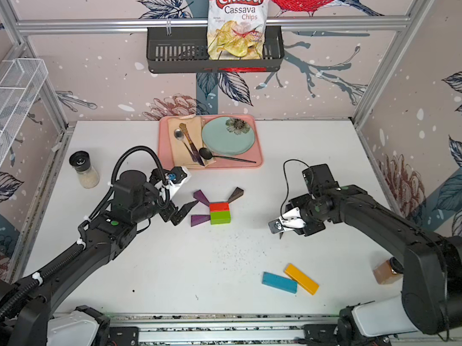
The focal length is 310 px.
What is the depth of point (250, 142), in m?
1.135
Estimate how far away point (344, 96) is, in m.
1.188
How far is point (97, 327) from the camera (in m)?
0.640
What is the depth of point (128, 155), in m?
0.620
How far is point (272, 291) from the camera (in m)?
0.829
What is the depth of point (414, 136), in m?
0.944
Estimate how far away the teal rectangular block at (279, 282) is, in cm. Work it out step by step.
Opposite edges: (262, 277), (296, 286)
Physical size ≈ 9.3 cm
Size in the image = √((296 - 262)² + (286 - 277)²) = 35 px
Distance = focal length × physical size / size in the image = 310 × 9.3 / 35 = 82.4 cm
